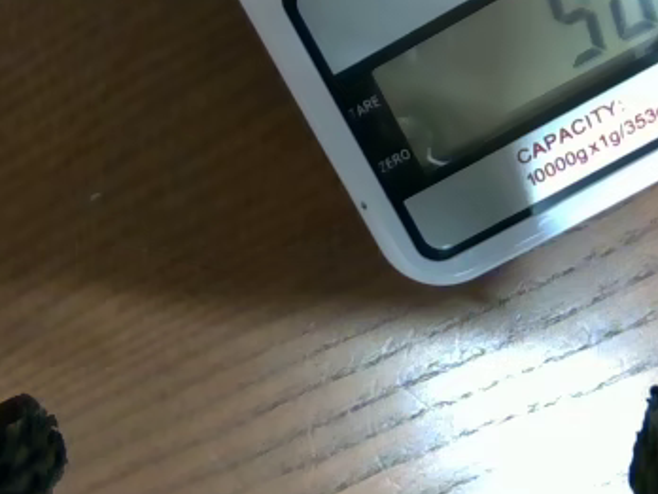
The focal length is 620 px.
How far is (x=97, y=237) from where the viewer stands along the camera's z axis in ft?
0.429

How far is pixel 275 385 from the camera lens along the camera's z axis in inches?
5.41

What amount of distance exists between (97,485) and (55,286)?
4.8cm

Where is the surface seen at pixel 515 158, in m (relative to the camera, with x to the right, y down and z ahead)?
(0.033, -0.016, 0.106)

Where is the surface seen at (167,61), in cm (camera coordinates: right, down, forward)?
(-3.2, -3.7, 12.2)

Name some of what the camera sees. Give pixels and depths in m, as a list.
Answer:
- display [556,44]: 0.100 m

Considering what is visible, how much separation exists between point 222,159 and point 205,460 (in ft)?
0.225

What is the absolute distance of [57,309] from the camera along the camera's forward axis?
13.5cm

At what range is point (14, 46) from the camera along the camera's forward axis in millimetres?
122

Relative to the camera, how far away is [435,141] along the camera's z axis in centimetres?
10.5

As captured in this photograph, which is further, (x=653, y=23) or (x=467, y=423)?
(x=467, y=423)

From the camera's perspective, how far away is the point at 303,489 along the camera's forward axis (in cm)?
14.3

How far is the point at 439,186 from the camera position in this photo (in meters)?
0.108

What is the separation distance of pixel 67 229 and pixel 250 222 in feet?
0.127

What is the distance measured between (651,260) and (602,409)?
35mm

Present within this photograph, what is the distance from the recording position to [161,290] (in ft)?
0.437
